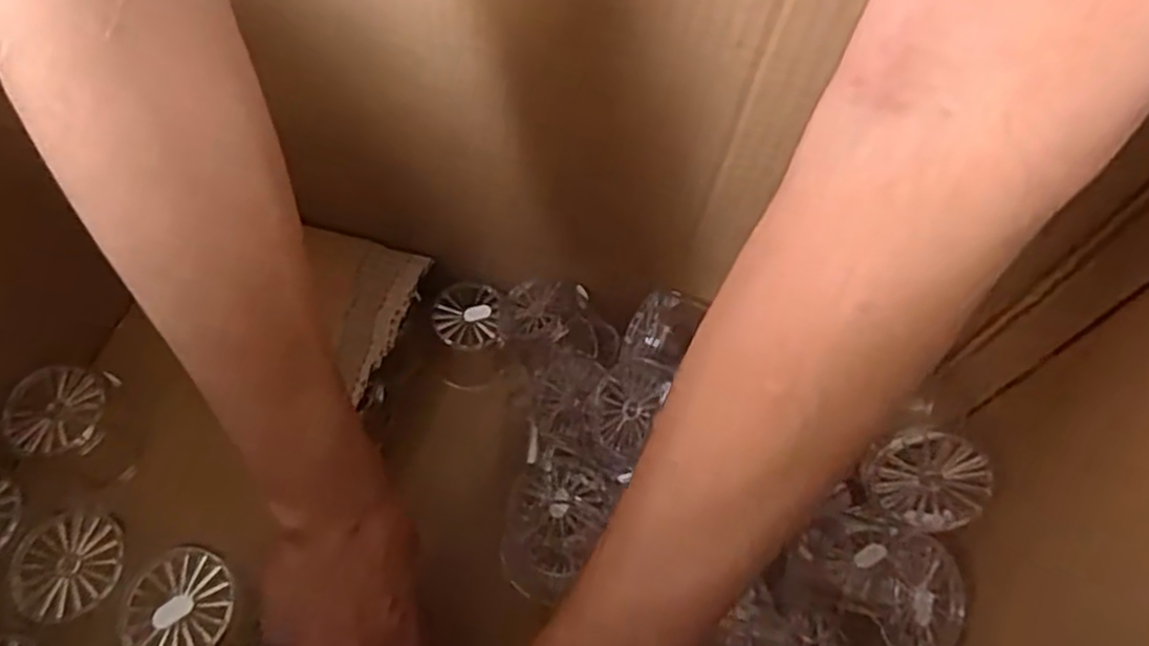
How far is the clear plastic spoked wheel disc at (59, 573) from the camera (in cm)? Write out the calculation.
Opposite edges: (9, 566), (123, 566)
Physical size ≈ 5.3 cm
Size in pixels = 123 − 9 = 114 px
Focal length ≈ 760 px
Depth = focal length × physical size ÷ size in pixels = 760 × 5.3 ÷ 114 = 35.3 cm
